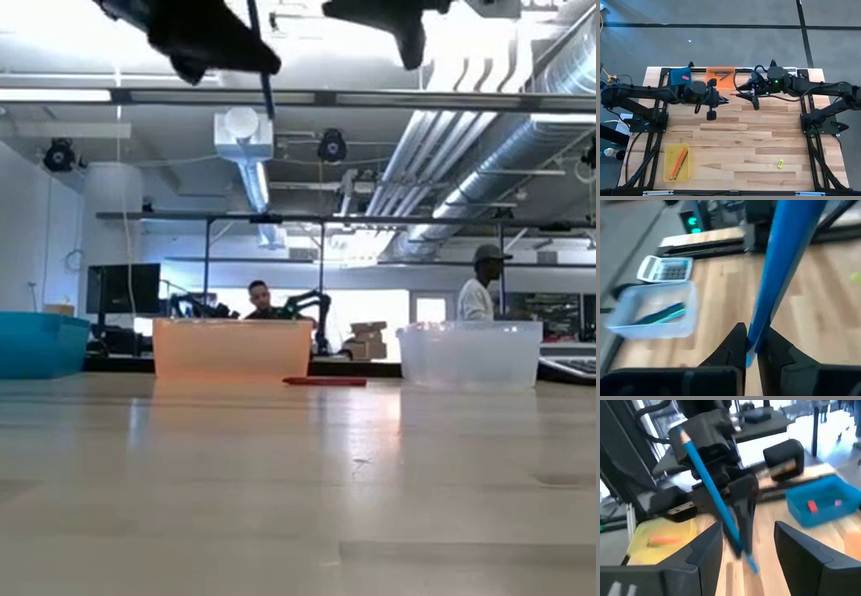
Estimate how far from the lens the blue pen at 783,271 is. In centimetres, please. Looks like 5.2 cm.
What's the camera's distance to pixel 639,251? In centimetres, please. It's 258.3 cm away.
How far from the camera would you say pixel 660,333 is? In centimetres, please. It's roughly 40.7 cm from the lens.
Need depth of pixel 696,371 from the camera. In centimetres, please. It's 3.4 cm away.
I'd like the distance from the camera to pixel 716,249. In centimetres, please. I'd say 61.0 cm.
How much distance separates the camera from pixel 714,282? In centimetres, please. About 52.5 cm from the camera.
distance from camera to pixel 665,297? In centimetres, please. Close to 51.3 cm.
